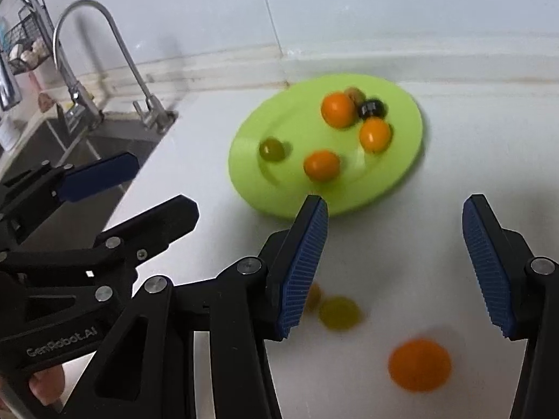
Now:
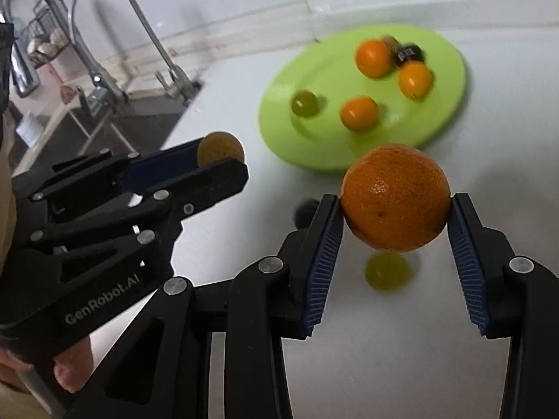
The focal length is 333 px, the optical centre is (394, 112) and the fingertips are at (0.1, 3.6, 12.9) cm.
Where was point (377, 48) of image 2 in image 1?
[341, 101]
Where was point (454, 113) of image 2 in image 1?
[411, 166]
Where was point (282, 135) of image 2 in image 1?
[249, 178]
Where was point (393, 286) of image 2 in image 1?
[347, 326]
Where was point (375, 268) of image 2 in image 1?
[329, 310]
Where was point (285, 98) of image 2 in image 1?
[253, 141]
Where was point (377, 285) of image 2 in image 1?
[331, 325]
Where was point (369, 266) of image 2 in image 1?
[323, 308]
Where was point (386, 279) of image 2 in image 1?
[340, 320]
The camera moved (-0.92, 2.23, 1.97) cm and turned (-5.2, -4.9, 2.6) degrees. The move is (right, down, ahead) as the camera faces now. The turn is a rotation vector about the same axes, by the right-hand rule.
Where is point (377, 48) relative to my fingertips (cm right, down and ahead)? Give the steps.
In image 1: (341, 101)
Lens distortion: small
Without the rotation = (341, 101) rotated by (5.2, 4.9, -2.6) degrees = (368, 73)
Parallax in y = 73 - 48 = 25 px
Pixels from centre = 73 - 112 = -39 px
Depth = (focal length × move down - pixels from centre × move ahead) / parallax = (333 × 2.23 - (-39) × 1.97) / 25 = (742.59 - (-76.83)) / 25 = 819.42 / 25 = 32.8 cm
Right of the camera = (x - centre x) × depth / focal length = (377 - 394) × 32.8 / 333 = -1.7 cm
Down from the camera = (y - centre y) × depth / focal length = (48 - 112) × 32.8 / 333 = -6.3 cm
Offset = (right, down, depth) - fingertips = (-1.7, -6.3, 32.8) - (0.1, 3.6, 12.9) = (-1.8, -9.9, 19.9) cm
Would closing now pinch that exact spot? no
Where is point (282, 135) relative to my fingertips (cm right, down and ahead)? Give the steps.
In image 1: (249, 178)
Lens distortion: too large to triangulate
Estimated depth ≈ 30.6 cm
Right of the camera ≈ -10.8 cm
Down from the camera ≈ 2.2 cm
Offset = (right, down, depth) - fingertips = (-10.8, 2.2, 30.6) - (0.1, 3.6, 12.9) = (-10.9, -1.4, 17.7) cm
Would closing now pinch that exact spot? no
